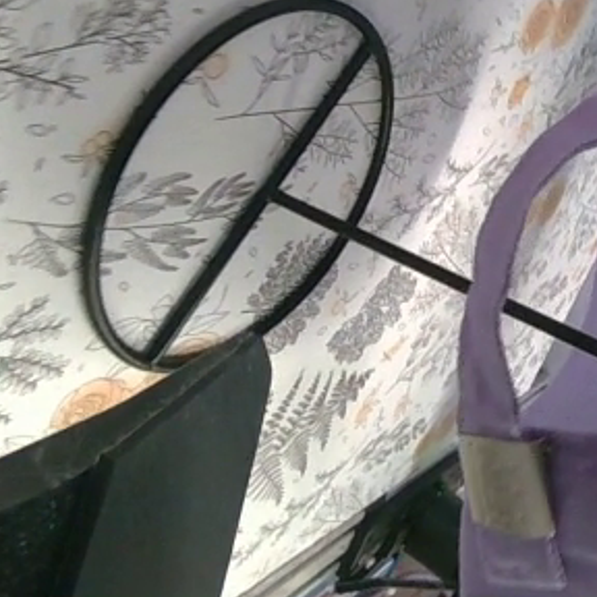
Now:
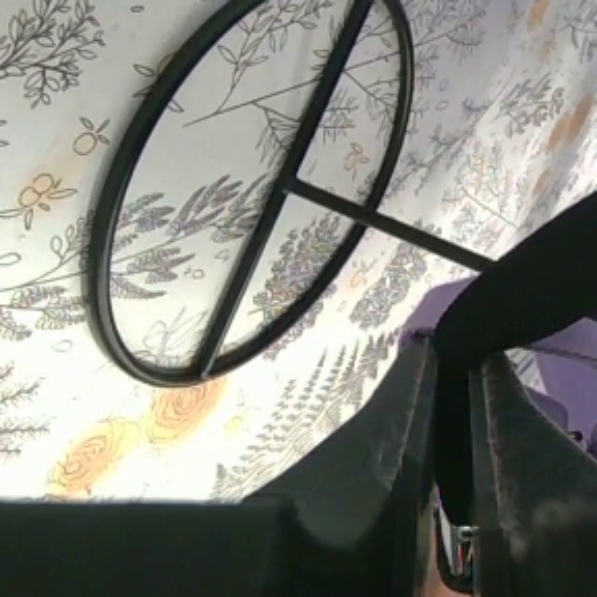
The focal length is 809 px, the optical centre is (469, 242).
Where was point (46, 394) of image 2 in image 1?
[67, 336]
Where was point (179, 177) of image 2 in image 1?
[206, 164]
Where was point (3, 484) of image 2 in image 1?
[16, 413]
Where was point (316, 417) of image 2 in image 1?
[285, 442]
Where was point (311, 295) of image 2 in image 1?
[298, 309]
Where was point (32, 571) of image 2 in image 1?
on the gripper
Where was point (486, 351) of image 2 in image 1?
moved
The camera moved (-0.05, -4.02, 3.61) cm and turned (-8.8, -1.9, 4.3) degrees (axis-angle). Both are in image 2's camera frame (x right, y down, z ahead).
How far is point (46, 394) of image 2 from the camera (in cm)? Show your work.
Same point in image 1: (67, 336)
Lens distortion: small
Without the rotation = (67, 336) rotated by (8.8, 1.9, -4.3) degrees = (107, 239)
Shift in y = 239 - 394 = -155 px
Pixels from centre = 239 - 242 = -3 px
Depth = (focal length × move down - pixels from centre × move ahead) / shift = (809 × (-4.02) - (-3) × 3.61) / (-155) = (-3252.18 - (-10.83)) / (-155) = -3241.35 / (-155) = 20.9 cm
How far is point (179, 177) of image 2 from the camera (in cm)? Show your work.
Same point in image 1: (206, 164)
Lens distortion: small
Without the rotation = (206, 164) rotated by (8.8, 1.9, -4.3) degrees = (219, 57)
Shift in y = 57 - 177 = -120 px
Pixels from centre = 57 - 242 = -185 px
Depth = (focal length × move down - pixels from centre × move ahead) / shift = (809 × (-4.02) - (-185) × 3.61) / (-120) = (-3252.18 - (-667.85)) / (-120) = -2584.33 / (-120) = 21.5 cm
